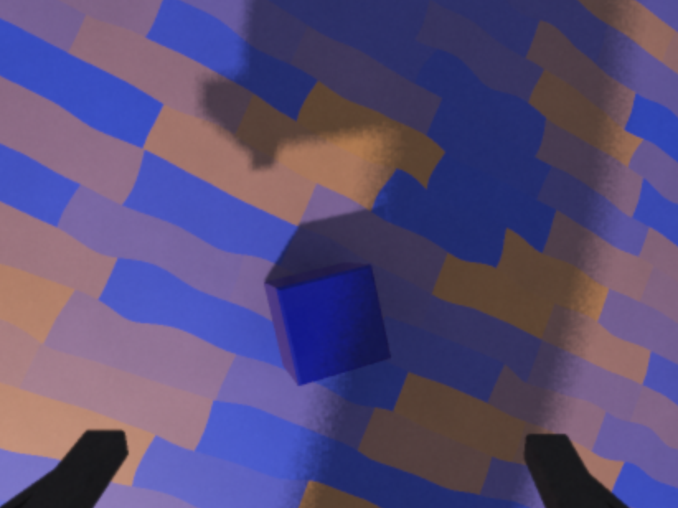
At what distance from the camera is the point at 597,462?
31.5 cm

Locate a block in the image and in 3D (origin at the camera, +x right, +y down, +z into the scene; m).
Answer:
[327, 320], at (-0.005, 0.029, 0.224)

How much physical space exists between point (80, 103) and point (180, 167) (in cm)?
5.0

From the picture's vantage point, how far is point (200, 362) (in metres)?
0.252

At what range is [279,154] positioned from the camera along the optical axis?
0.262 meters

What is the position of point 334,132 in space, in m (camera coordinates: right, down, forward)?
(-0.002, -0.062, 0.269)

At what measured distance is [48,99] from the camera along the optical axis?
23.5 centimetres

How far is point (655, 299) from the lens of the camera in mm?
325

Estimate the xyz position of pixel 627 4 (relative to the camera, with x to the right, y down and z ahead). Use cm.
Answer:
(17.6, -15.2, 31.7)

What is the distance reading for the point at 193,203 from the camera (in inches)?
9.88

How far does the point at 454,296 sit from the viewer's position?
288mm

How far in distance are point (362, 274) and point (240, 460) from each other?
0.114 metres

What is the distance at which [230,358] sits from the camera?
0.840 feet

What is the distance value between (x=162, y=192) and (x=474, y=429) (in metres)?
0.209
